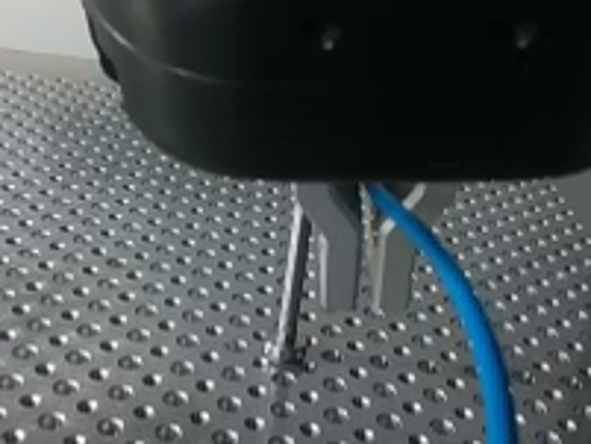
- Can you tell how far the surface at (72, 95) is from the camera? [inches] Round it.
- about 25 in
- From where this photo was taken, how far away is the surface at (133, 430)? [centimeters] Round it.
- about 31 cm
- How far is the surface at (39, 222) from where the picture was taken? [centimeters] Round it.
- about 44 cm
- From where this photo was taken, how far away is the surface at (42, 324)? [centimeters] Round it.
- about 36 cm
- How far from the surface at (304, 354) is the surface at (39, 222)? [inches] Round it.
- about 6 in
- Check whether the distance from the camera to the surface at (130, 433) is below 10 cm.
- no
